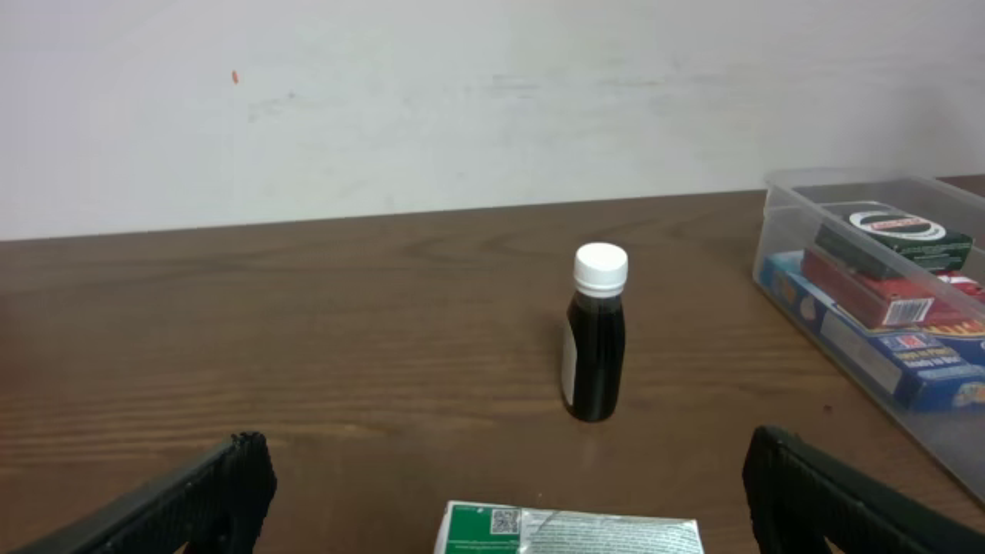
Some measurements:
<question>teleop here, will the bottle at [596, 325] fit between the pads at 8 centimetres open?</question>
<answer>Yes.</answer>
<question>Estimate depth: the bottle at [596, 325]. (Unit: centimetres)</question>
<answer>Close to 29.0 centimetres.</answer>
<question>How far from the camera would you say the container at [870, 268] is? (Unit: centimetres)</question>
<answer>31.9 centimetres from the camera.</answer>
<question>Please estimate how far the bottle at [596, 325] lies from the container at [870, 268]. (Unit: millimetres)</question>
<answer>Around 189 millimetres, point to point.</answer>
